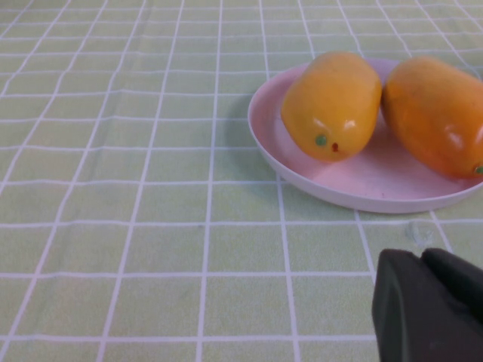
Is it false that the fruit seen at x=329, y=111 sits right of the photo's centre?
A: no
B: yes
A
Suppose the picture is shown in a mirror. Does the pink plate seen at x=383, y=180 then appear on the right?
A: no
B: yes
A
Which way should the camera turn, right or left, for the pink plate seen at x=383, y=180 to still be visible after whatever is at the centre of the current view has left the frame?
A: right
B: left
A
